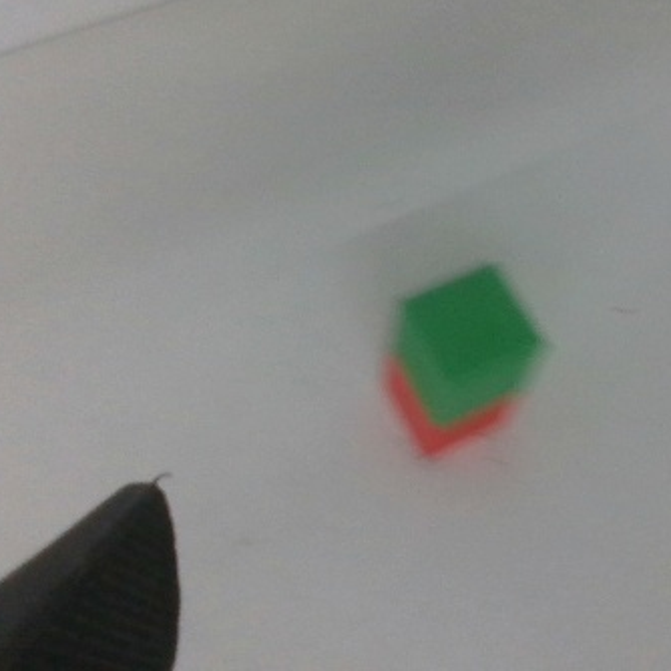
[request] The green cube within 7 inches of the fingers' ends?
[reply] no
